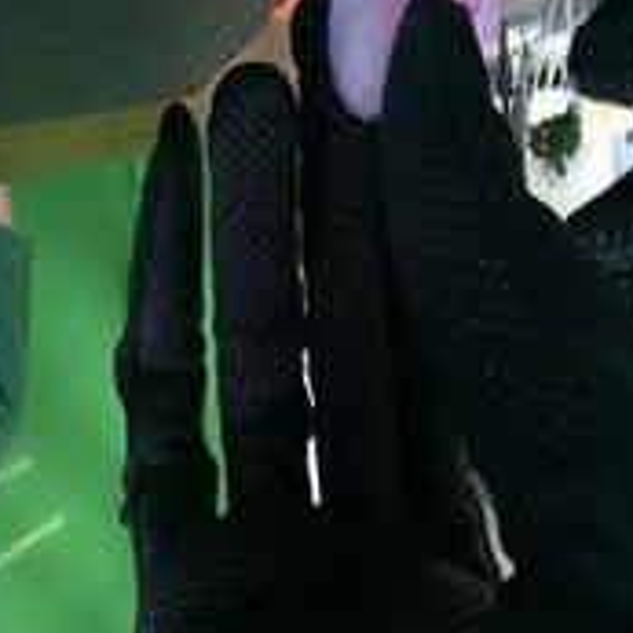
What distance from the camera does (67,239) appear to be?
3.453 feet

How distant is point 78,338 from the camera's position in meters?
1.085

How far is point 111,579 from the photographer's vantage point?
1172 millimetres

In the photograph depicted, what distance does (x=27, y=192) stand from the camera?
0.984m

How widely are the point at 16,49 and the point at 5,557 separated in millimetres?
1128

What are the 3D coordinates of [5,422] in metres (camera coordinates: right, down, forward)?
(-0.521, 0.100, 0.674)

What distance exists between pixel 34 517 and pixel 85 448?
0.148m

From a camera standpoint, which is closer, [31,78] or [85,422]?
[31,78]

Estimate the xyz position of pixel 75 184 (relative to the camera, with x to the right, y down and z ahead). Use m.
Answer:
(-0.630, -0.193, 1.057)

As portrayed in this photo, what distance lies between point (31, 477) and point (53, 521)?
8.9cm

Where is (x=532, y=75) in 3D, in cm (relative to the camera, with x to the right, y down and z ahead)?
(131.0, -82.6, 252.2)

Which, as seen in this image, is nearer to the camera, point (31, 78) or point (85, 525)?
point (31, 78)

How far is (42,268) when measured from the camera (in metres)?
1.016

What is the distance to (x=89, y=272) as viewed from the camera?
1098 millimetres

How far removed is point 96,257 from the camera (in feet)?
3.640

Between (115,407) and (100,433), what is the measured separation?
5.4 centimetres

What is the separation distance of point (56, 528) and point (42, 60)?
111.9 cm

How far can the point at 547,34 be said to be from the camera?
2.374 meters

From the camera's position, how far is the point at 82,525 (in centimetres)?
111.4

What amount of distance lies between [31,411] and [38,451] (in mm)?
63
